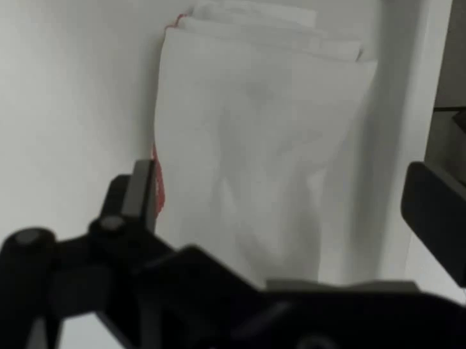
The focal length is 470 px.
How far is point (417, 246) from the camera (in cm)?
28.1
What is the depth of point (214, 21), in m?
0.23
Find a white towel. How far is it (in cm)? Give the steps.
Location: (258, 101)
Edge pixels: (155, 124), (325, 172)
Size in pixels = sqrt((325 - 155)^2 + (172 - 124)^2) = 177 px
Actual size ≈ 8.8 cm
Distance from the camera = focal length * actual size / size in pixels = 470 * 8.8 / 177 = 23.4 cm
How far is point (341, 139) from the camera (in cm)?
23.5
